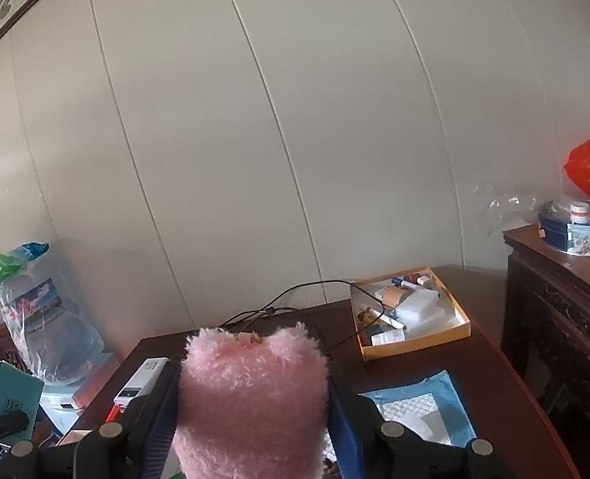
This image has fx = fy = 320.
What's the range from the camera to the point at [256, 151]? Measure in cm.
74 cm

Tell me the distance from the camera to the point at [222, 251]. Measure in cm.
81 cm

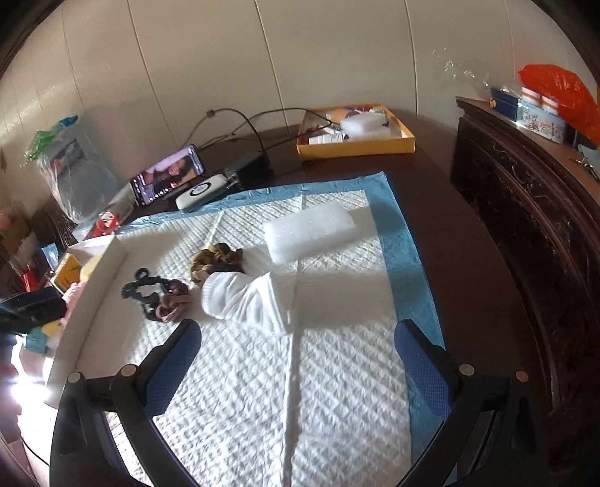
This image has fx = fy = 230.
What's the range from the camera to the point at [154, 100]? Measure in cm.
53 cm

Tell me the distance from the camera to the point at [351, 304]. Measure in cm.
19 cm

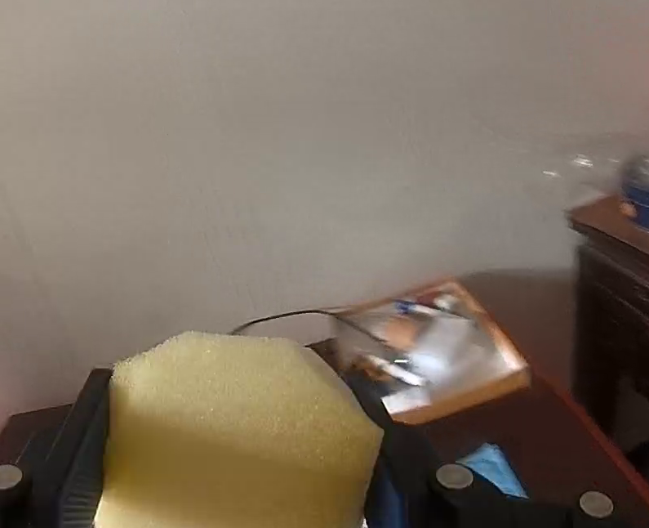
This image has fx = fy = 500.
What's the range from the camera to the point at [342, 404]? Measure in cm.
10 cm

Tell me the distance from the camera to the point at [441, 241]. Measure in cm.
82 cm

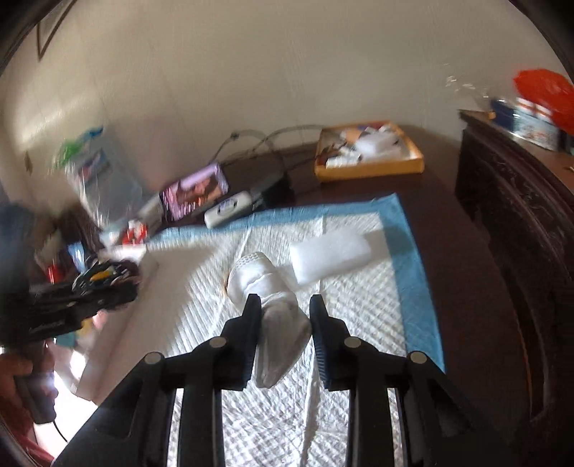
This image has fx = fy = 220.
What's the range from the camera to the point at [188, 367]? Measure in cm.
6 cm

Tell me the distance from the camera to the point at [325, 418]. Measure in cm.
14 cm

